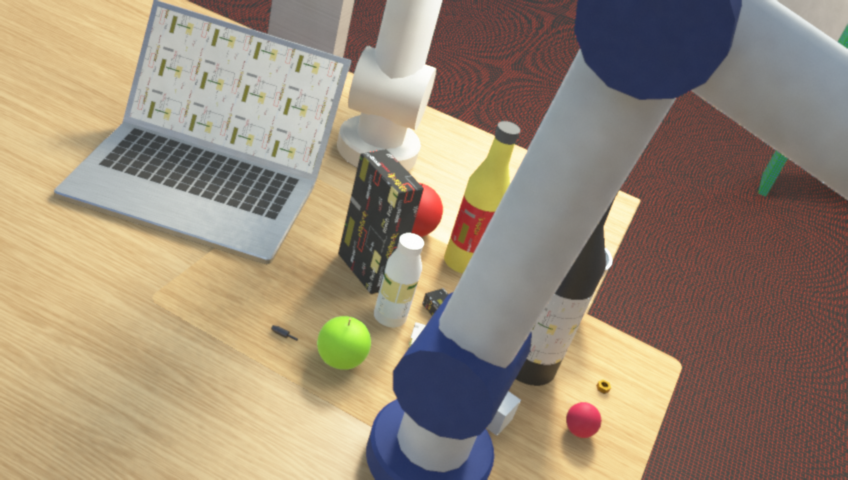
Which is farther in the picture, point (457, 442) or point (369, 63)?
point (369, 63)

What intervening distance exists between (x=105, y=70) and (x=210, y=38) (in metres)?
0.260

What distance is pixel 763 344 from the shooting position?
2.674 meters

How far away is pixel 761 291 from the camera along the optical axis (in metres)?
2.896

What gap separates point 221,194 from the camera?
1.257 metres

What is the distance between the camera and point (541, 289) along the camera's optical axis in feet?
2.528

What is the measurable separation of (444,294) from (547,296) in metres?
0.408

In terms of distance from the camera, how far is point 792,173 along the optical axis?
363.2cm

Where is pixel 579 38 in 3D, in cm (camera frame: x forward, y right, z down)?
(61.6, 10.9, -14.1)

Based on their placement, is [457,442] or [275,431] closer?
[457,442]

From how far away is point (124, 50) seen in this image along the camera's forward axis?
1531 millimetres

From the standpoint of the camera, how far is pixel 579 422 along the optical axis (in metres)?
1.043

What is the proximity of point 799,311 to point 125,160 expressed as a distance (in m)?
2.321

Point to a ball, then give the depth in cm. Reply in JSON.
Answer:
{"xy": [583, 420], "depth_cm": 104.2}

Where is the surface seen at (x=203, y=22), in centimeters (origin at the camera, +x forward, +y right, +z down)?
(131.4, -33.0, -32.5)

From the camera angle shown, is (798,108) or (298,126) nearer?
(798,108)

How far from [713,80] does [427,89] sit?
790 millimetres

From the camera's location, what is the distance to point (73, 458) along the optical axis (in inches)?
34.82
